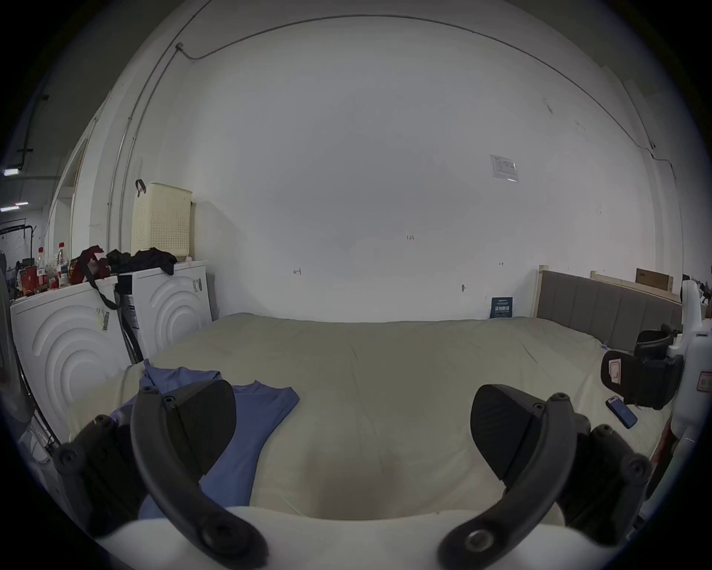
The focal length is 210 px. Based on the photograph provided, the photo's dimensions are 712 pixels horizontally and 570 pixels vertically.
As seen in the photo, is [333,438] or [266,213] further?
[266,213]

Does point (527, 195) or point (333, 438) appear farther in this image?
point (527, 195)

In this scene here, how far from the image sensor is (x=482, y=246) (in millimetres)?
1111

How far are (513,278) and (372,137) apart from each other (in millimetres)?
1248

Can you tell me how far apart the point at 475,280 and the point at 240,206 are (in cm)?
153.1

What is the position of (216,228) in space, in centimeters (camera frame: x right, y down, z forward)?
(-93.6, -38.3, 117.2)

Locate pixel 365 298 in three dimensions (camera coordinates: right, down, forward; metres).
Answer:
(0.049, 0.071, 1.190)

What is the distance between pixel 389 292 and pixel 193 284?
1.14m

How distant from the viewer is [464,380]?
0.54 meters

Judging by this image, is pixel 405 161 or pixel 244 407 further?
pixel 405 161

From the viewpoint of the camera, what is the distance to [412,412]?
441mm

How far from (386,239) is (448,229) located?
36.9 cm

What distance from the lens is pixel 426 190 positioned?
1080 millimetres

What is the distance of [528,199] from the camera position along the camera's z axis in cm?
103.6

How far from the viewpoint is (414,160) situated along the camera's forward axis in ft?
3.46

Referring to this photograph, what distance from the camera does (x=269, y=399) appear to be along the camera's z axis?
466mm

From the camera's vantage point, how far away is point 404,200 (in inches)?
43.17

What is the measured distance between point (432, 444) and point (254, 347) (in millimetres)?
701

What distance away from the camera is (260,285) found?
1.21 m

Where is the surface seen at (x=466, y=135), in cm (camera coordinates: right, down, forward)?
(70.2, -96.0, 100.0)

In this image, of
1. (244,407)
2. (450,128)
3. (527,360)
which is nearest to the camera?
(244,407)

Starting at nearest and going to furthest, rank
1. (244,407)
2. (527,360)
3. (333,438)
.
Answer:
(333,438) → (244,407) → (527,360)

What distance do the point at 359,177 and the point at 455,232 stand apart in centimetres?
63.4
